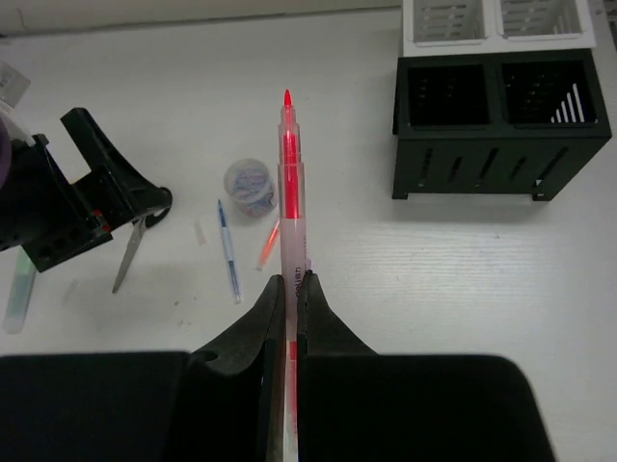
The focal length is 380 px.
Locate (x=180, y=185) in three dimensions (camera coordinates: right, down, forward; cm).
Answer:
(-18.4, -6.9, 54.1)

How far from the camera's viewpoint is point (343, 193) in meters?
0.498

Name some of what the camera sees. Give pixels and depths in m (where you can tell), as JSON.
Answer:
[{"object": "black mesh organiser", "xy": [502, 124]}, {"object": "white mesh box", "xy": [492, 20]}, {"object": "red pen", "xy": [288, 184], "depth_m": 0.140}]

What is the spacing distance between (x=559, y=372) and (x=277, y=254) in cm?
33.2

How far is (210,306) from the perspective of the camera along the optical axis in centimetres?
46.8

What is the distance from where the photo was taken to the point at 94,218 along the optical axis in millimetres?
311

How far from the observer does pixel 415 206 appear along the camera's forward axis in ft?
1.565

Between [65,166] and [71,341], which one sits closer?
[71,341]

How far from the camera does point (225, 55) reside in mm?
625

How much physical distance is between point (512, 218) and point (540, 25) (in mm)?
235

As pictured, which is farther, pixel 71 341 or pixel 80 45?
pixel 80 45

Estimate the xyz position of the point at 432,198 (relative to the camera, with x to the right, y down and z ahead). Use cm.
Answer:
(15.3, -4.4, 47.8)

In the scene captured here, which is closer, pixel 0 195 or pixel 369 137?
pixel 0 195

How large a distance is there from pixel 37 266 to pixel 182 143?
0.285 metres

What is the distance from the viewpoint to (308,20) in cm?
62.8

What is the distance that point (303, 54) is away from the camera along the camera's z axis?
1.973 feet

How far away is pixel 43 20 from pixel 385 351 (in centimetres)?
85.8

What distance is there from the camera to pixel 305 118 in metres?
0.552
